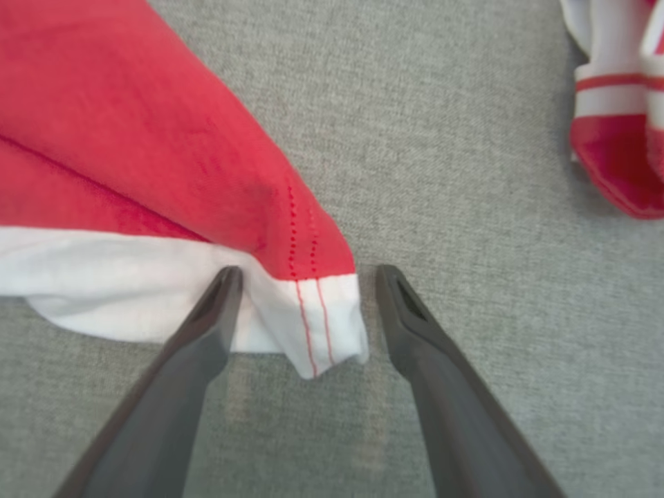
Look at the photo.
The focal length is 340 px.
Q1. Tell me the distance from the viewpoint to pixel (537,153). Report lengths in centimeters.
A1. 12

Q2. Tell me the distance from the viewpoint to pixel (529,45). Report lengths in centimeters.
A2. 12

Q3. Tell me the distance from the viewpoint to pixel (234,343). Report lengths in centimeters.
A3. 9

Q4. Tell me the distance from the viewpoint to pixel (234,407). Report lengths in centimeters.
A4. 9

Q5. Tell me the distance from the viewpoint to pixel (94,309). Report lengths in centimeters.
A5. 9

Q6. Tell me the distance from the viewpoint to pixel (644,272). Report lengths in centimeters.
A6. 12

